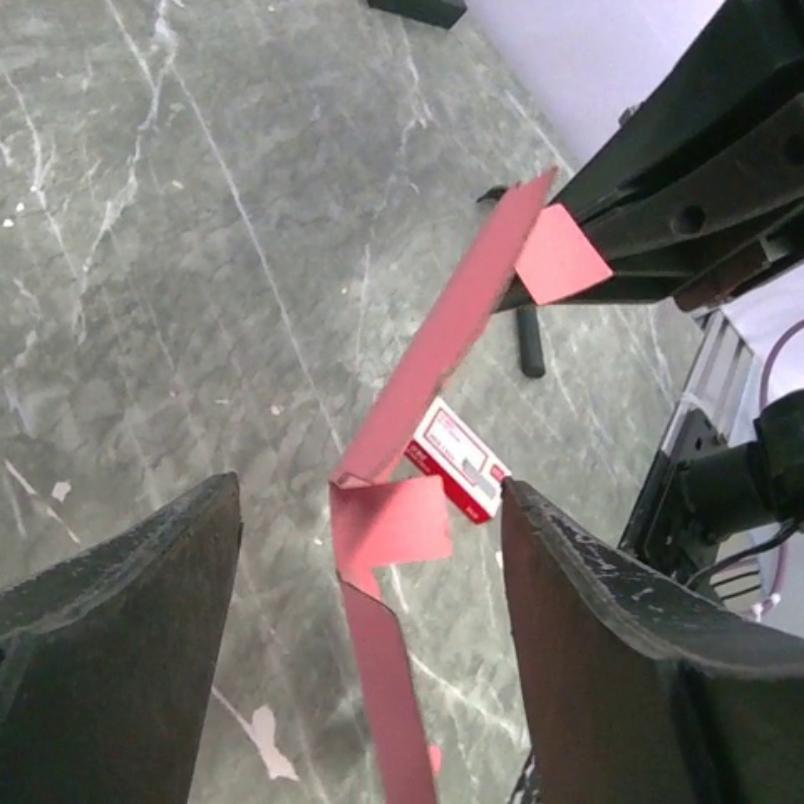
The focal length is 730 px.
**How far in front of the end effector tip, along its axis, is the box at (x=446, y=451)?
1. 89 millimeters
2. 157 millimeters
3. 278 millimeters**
2

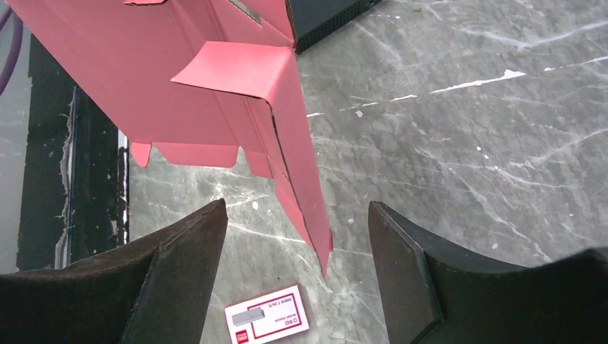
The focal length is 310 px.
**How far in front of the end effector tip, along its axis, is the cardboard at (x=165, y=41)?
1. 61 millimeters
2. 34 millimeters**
1

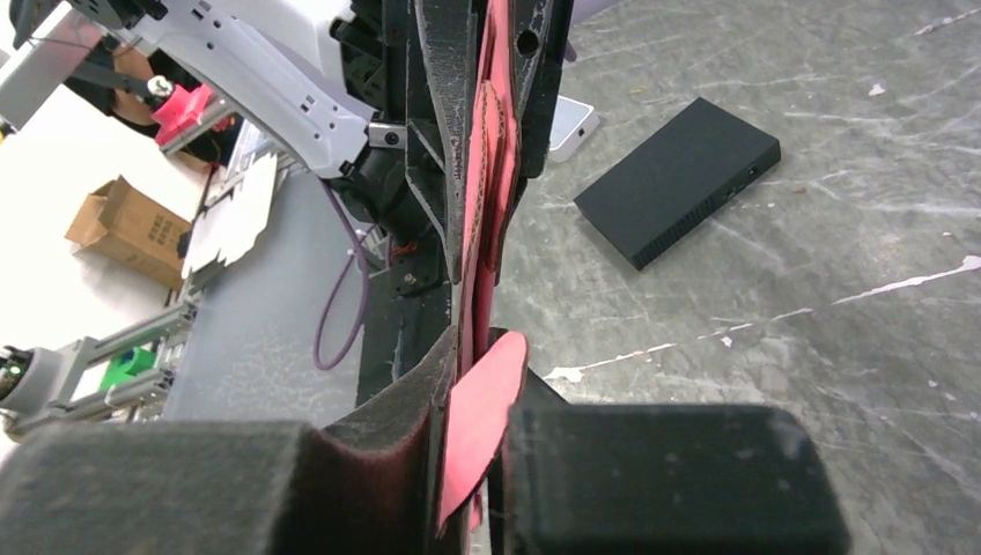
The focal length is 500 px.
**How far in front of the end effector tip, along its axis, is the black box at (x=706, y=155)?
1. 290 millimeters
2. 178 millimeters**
1

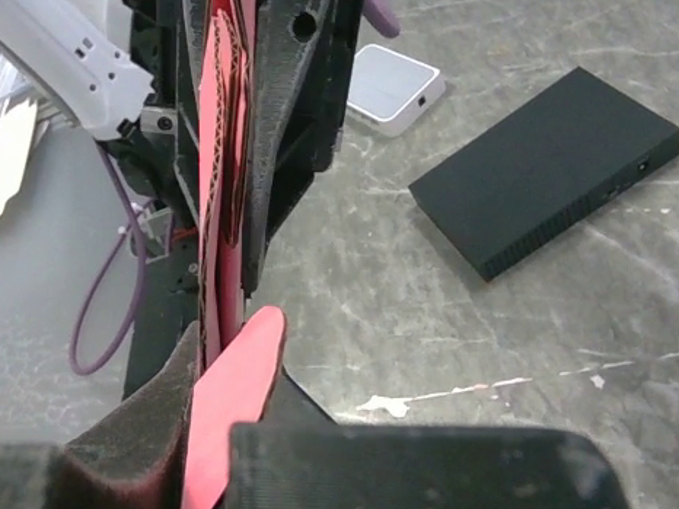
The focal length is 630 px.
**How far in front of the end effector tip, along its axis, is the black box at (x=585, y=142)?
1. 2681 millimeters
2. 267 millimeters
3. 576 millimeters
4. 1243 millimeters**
2

